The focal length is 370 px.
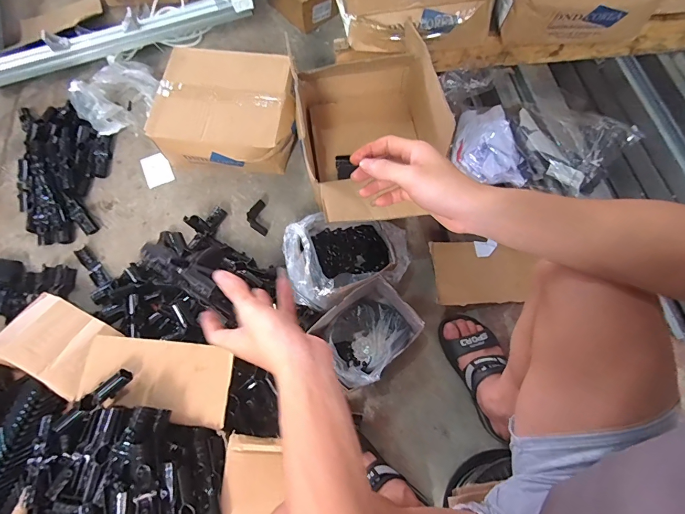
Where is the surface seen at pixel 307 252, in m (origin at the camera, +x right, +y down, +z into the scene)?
(-0.071, -0.010, 0.748)

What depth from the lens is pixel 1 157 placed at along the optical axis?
3.250ft

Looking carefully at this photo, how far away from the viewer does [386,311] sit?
807mm

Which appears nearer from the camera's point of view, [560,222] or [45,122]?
[560,222]

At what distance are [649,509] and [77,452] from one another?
0.735 meters

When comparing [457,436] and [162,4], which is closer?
[457,436]

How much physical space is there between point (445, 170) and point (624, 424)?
0.342m

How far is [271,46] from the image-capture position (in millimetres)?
1136

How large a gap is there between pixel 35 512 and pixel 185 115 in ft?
2.592

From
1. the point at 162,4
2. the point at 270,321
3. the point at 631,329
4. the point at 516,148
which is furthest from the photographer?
the point at 162,4

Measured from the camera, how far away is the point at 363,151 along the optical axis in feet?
1.388

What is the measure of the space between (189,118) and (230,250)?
0.326m

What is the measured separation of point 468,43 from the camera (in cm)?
87.6

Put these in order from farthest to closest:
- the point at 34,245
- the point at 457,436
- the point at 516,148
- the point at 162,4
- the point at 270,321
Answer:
the point at 162,4 → the point at 34,245 → the point at 516,148 → the point at 457,436 → the point at 270,321

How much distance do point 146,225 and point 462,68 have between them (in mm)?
898

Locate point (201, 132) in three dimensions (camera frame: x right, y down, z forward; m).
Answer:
(-0.327, -0.288, 0.858)

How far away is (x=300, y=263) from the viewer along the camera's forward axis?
767mm

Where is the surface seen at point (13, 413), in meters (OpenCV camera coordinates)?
(-0.667, 0.317, 0.749)

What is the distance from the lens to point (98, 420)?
0.599m

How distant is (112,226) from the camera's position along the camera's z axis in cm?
91.0

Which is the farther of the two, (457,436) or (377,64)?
(377,64)

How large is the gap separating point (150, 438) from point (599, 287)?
636mm

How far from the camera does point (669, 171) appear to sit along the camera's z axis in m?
0.882
